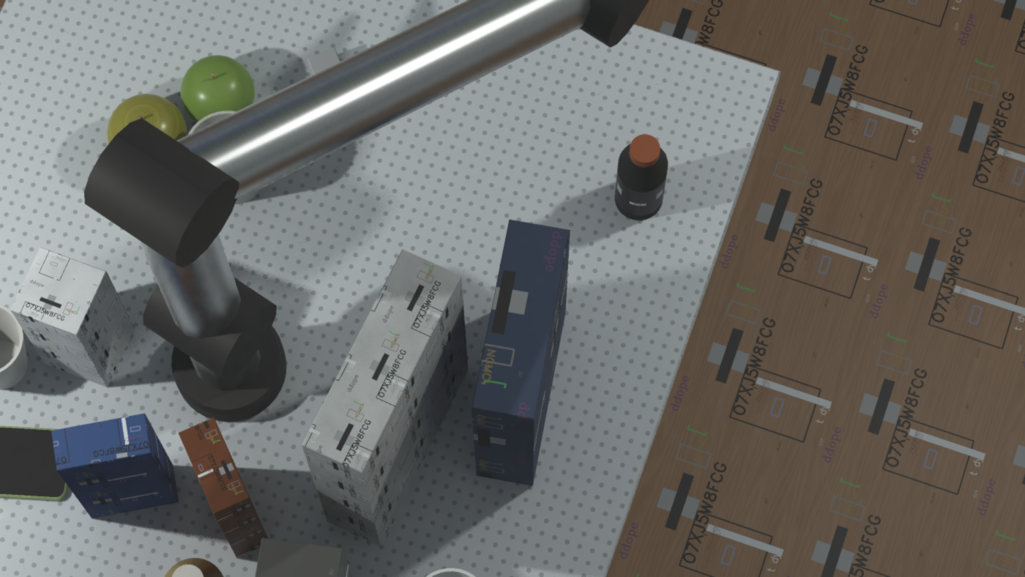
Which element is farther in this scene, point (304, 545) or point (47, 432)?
point (47, 432)

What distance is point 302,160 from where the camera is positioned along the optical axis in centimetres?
206.8

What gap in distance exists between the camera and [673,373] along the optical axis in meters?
2.50

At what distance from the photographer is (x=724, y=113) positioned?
8.492 feet

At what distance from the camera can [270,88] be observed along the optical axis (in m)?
2.60

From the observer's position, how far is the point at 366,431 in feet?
7.12

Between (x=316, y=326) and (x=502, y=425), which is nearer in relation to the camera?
(x=502, y=425)

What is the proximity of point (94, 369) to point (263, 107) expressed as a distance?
0.49 m

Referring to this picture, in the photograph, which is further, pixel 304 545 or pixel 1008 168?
pixel 1008 168

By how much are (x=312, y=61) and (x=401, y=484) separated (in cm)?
47.3

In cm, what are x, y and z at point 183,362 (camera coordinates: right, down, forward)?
(-32.9, 7.4, 246.8)

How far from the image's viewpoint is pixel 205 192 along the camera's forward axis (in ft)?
6.48

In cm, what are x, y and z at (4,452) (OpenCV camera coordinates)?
(-50.9, 16.4, 246.7)

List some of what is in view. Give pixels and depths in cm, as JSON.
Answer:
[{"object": "bottle", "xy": [640, 178], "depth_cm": 245.0}]

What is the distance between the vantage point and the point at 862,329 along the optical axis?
10.819ft

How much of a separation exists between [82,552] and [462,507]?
37.9 cm

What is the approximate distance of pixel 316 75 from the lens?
6.882 ft

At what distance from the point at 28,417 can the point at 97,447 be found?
23.8 cm
